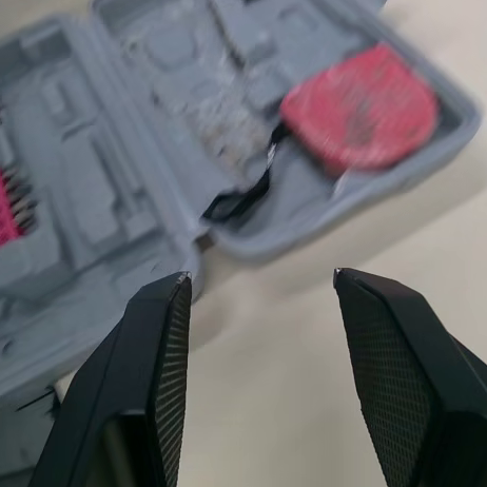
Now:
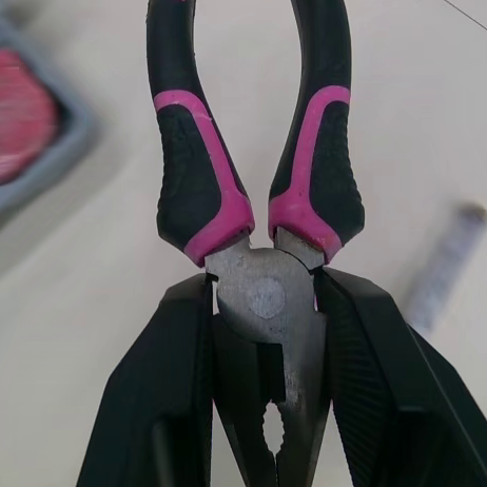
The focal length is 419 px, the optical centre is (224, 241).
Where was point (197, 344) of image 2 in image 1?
on the gripper
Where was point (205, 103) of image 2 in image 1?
moved
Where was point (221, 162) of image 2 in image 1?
moved
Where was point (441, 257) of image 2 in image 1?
out of view
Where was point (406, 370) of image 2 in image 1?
on the gripper
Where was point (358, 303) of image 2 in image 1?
on the gripper
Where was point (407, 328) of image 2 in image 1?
on the gripper
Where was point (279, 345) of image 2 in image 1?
moved
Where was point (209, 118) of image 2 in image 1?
moved
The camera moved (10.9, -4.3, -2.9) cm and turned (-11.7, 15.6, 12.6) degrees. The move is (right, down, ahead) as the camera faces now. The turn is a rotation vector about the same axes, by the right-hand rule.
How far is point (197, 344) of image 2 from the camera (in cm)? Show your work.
In image 1: it moves with the camera, so can't triangulate
Depth by eye ≈ 6.7 cm
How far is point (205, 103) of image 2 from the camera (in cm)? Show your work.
In image 1: it moved, so can't triangulate
Depth by eye ≈ 9.5 cm
